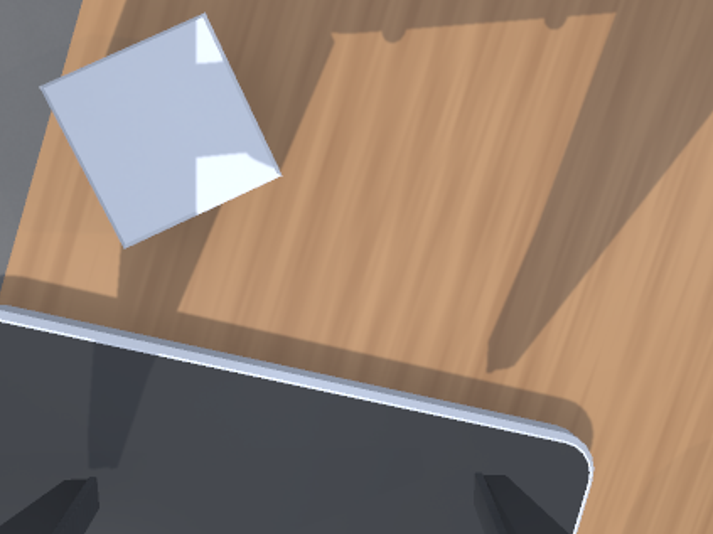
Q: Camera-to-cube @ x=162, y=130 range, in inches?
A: approx. 4.5 inches
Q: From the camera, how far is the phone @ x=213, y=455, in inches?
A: approx. 5.8 inches
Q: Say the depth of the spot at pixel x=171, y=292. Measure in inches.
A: approx. 5.8 inches
